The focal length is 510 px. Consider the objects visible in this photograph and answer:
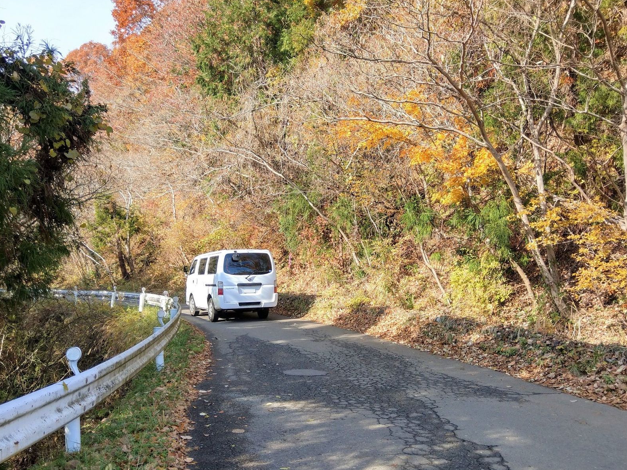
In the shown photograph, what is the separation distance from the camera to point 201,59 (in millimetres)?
23954

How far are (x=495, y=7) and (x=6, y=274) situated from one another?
1009 centimetres

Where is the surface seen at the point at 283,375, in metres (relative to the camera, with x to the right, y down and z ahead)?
(-0.47, 2.23, 8.01)

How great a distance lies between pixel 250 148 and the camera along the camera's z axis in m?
18.7

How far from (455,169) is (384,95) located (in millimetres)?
2909

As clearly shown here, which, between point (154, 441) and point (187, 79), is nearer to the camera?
point (154, 441)

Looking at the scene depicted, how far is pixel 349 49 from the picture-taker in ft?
44.7

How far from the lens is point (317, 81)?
53.2 feet

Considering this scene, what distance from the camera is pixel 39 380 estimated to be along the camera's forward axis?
958cm

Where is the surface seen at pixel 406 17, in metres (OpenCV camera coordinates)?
(2.09, -4.89, 11.58)

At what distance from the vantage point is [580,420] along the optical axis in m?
5.63

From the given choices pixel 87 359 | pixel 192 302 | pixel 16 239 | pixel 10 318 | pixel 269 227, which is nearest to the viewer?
pixel 16 239

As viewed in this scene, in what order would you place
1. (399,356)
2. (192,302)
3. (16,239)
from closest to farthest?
(16,239) < (399,356) < (192,302)

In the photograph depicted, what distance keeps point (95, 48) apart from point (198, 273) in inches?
1113

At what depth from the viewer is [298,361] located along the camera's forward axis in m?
9.05

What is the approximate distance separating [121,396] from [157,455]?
341cm

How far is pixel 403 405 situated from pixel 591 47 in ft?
25.3

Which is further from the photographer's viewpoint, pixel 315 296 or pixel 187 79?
pixel 187 79

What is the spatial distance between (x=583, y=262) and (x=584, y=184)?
5.96 feet

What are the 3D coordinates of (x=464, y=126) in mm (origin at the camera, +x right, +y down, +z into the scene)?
(3366, -2417, 11420)

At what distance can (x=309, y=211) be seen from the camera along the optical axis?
18886 mm

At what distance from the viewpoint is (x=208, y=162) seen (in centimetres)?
1982

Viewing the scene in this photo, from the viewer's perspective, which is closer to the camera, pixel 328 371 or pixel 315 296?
pixel 328 371
